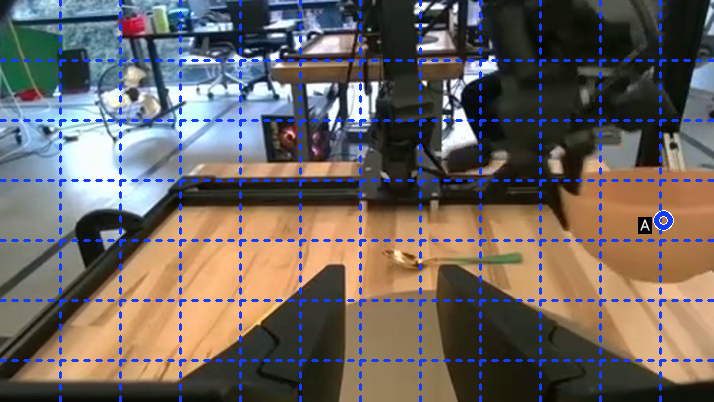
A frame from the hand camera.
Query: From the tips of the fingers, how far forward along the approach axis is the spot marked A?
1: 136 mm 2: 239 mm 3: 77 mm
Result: 2
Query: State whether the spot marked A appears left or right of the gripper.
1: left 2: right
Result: 2
